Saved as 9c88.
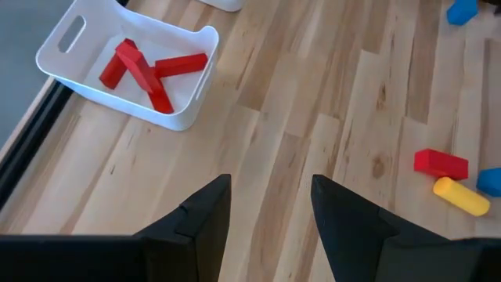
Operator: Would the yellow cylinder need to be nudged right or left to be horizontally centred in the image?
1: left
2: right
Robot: 1
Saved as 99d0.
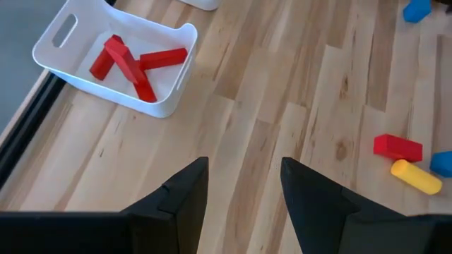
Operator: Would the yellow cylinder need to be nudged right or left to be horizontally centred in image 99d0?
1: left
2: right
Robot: 1
